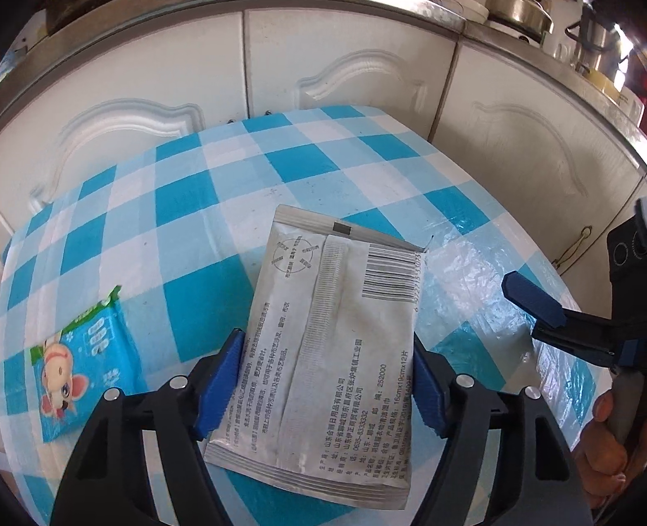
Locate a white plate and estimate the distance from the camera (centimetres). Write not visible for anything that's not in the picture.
not visible

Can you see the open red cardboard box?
nope

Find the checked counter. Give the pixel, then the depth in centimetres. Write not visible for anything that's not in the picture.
x=181, y=210, 17.9 cm

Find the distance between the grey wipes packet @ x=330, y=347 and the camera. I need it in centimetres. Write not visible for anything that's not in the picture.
9.7 cm

